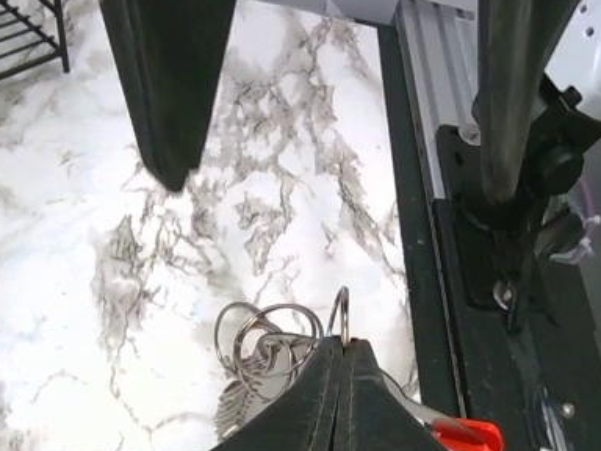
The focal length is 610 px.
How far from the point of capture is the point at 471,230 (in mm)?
503

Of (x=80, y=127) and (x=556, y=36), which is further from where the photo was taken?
(x=80, y=127)

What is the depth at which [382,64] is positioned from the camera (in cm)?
63.7

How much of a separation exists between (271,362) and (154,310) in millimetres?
84

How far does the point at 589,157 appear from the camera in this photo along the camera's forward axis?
0.611m

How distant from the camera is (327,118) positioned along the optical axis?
564 mm

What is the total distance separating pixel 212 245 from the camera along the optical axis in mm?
452

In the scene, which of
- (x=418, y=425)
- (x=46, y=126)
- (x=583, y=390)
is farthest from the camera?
(x=46, y=126)

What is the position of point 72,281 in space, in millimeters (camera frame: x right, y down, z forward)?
(-146, 37, 411)

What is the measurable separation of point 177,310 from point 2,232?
0.125 m

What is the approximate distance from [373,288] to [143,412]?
184 mm

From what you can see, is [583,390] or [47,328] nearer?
[47,328]

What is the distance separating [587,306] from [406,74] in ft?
0.984

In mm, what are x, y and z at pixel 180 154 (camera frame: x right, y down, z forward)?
(-25, -15, 136)

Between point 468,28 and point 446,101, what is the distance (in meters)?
0.143

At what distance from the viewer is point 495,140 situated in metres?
0.105

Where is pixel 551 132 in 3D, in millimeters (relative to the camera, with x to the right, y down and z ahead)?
(171, -64, 407)

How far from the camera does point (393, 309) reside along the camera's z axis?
0.448 metres

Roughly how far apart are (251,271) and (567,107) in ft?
0.797

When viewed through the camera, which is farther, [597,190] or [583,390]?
[597,190]

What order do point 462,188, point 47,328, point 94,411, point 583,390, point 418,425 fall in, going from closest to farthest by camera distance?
point 418,425
point 94,411
point 47,328
point 583,390
point 462,188

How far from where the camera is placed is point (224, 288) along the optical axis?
431 mm

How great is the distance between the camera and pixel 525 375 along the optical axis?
1.427 ft
